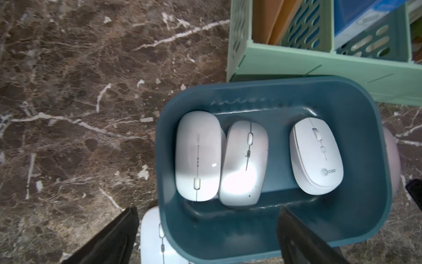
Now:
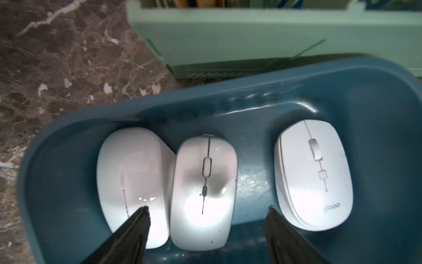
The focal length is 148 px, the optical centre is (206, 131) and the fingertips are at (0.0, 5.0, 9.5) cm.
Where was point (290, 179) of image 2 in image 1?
[302, 151]
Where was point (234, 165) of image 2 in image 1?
[267, 140]
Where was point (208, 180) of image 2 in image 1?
[251, 147]
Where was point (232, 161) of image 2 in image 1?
[265, 138]
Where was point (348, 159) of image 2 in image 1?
[337, 143]
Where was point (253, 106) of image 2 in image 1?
[276, 107]
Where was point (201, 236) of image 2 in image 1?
[242, 189]
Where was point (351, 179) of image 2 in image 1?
[340, 156]
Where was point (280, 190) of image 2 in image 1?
[295, 163]
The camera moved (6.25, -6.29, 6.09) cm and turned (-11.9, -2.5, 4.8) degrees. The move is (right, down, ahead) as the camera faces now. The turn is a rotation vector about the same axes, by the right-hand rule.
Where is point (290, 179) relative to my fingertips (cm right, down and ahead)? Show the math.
In image 1: (302, 151)
Lens distortion: small
Without the rotation = (302, 151) rotated by (11.9, 2.5, -4.8) degrees = (311, 112)
Shift in y = 112 - 179 = -67 px
Pixels from centre = 112 - 131 = -19 px
Depth = (focal length * move down - pixels from centre * move ahead) / shift = (148 * (-6.29) - (-19) * 6.09) / (-67) = (-930.92 - (-115.71)) / (-67) = -815.21 / (-67) = 12.2 cm
Right of the camera ~ 6.9 cm
Down from the camera ~ 3.7 cm
From the fingertips = (right, down, depth) - fingertips = (6.9, 3.7, 12.2) - (0.0, 5.0, 9.5) = (6.9, -1.3, 2.7) cm
Between the fingers? no
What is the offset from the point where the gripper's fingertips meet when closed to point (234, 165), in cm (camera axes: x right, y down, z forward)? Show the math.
In image 1: (267, 140)
Lens distortion: small
Without the rotation = (267, 140) rotated by (11.9, 2.5, -4.8) degrees = (275, 103)
Shift in y = 103 - 165 = -62 px
Pixels from centre = 103 - 131 = -28 px
Depth = (focal length * move down - pixels from centre * move ahead) / shift = (148 * (-6.29) - (-28) * 6.09) / (-62) = (-930.92 - (-170.52)) / (-62) = -760.4 / (-62) = 12.3 cm
Right of the camera ~ 2.4 cm
Down from the camera ~ 2.6 cm
From the fingertips = (right, down, depth) - fingertips = (2.4, 2.6, 12.3) - (0.0, 5.0, 9.5) = (2.4, -2.4, 2.8) cm
Between the fingers? no
